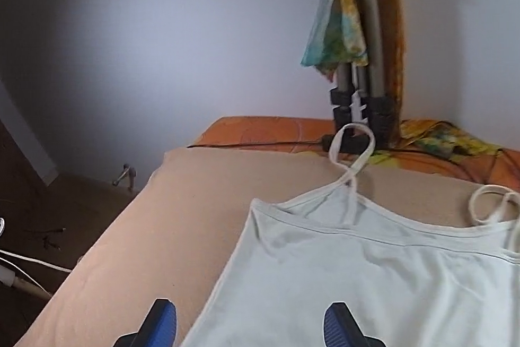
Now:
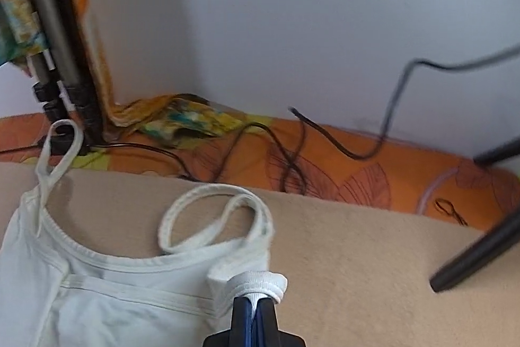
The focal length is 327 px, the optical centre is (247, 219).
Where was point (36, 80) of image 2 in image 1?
[335, 86]
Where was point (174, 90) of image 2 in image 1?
[435, 118]
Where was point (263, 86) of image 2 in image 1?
[501, 124]
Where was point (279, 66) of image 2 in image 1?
[514, 112]
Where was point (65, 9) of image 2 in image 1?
[387, 38]
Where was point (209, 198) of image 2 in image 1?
[488, 193]
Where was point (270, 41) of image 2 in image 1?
[512, 94]
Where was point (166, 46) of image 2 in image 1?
[440, 83]
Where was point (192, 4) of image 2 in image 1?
[467, 59]
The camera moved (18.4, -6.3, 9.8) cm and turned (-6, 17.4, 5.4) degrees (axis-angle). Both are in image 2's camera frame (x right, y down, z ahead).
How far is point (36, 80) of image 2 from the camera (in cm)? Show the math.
Same point in image 1: (335, 86)
Lens distortion: too large to triangulate
Depth ≈ 24.8 cm
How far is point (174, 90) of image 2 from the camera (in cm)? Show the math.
Same point in image 1: (435, 118)
Lens distortion: too large to triangulate
Depth ≈ 29.3 cm
